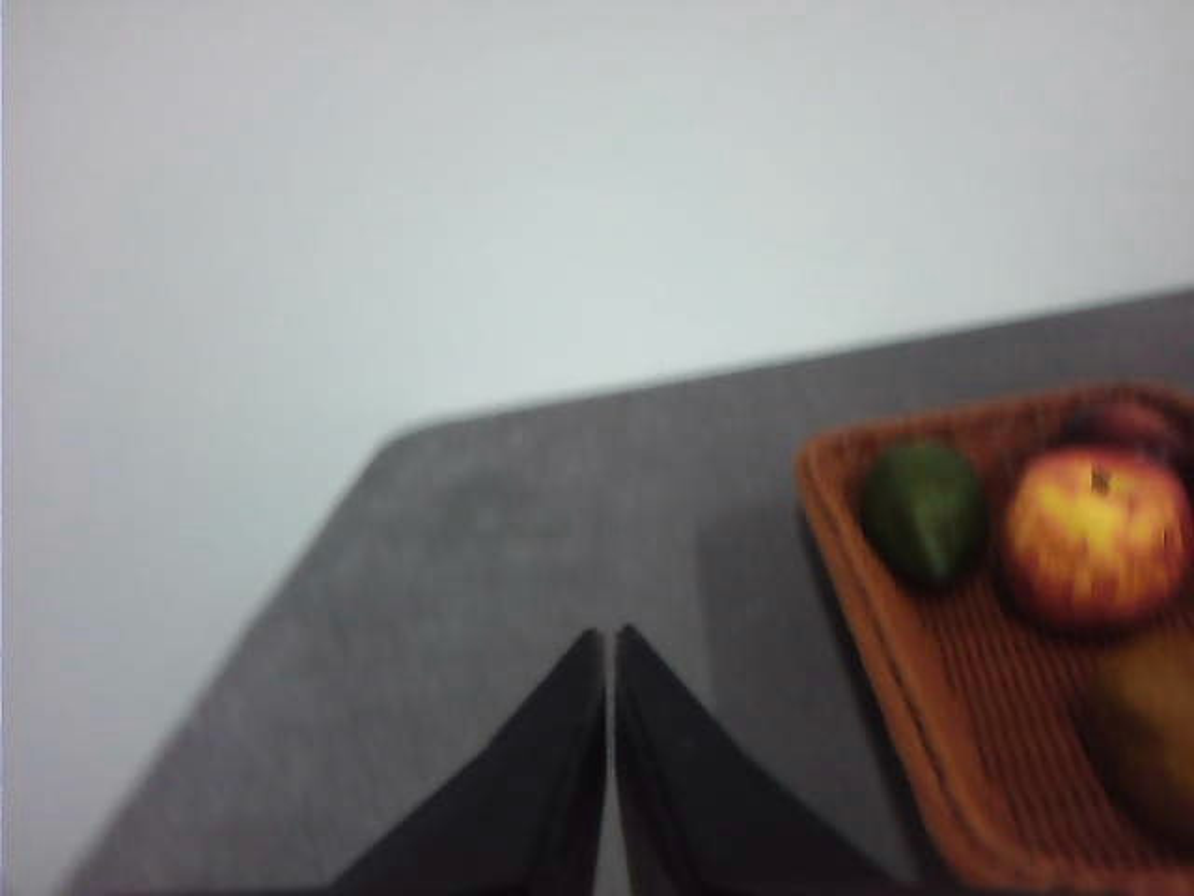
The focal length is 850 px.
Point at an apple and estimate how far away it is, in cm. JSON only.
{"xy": [1096, 540], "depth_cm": 32.1}
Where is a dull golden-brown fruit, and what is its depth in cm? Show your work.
Pixel: (1142, 689)
Endpoints: (1139, 639), (1139, 820)
Apparent size = 820 - 639 = 181 px
Real size ≈ 5.7 cm
Distance from the camera = focal length · real size / apparent size = 850 · 5.7 / 181 = 26.8 cm
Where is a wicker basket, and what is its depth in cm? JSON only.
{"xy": [976, 689], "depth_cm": 33.9}
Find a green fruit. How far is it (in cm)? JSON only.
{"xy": [922, 490], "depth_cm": 38.8}
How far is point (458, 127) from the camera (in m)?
0.673
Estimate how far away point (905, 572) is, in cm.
38.6
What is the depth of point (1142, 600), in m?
0.321
